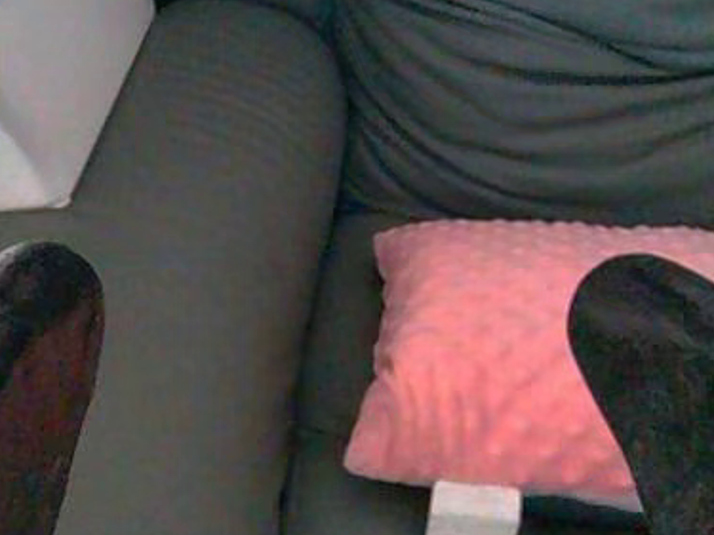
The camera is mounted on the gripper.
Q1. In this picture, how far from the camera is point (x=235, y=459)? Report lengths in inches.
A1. Roughly 15.4 in.

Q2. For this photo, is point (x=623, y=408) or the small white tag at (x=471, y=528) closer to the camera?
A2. Should be point (x=623, y=408).

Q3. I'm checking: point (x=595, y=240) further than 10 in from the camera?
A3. yes

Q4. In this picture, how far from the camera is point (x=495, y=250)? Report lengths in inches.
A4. The depth is 19.2 in.

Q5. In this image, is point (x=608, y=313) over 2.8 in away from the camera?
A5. yes

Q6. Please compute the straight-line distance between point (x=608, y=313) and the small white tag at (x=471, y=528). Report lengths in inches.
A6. The distance is about 13.1 in.

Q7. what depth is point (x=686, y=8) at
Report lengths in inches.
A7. It's 22.8 in away.

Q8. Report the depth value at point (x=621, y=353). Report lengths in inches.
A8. Approximately 3.7 in.

